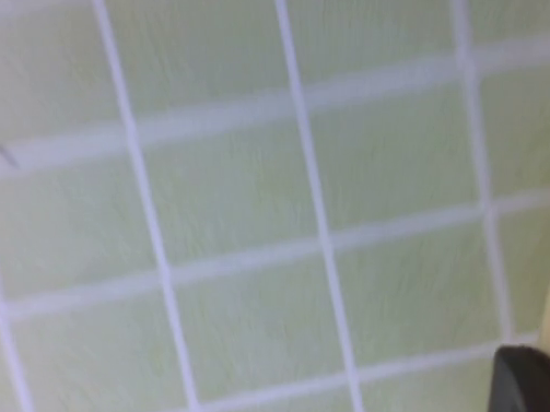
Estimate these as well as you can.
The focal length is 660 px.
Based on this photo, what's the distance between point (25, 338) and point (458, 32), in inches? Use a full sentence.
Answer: The distance separating point (25, 338) and point (458, 32) is roughly 7.3 in.
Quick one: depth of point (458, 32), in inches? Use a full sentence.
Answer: The range from the camera to point (458, 32) is 9.1 in.
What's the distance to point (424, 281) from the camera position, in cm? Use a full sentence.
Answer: Point (424, 281) appears at a camera distance of 23.5 cm.
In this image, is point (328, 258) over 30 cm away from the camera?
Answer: No
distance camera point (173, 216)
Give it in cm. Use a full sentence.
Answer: In camera coordinates, point (173, 216) has a depth of 23.4 cm.
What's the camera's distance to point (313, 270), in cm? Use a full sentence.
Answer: Looking through the camera, point (313, 270) is about 23.4 cm away.
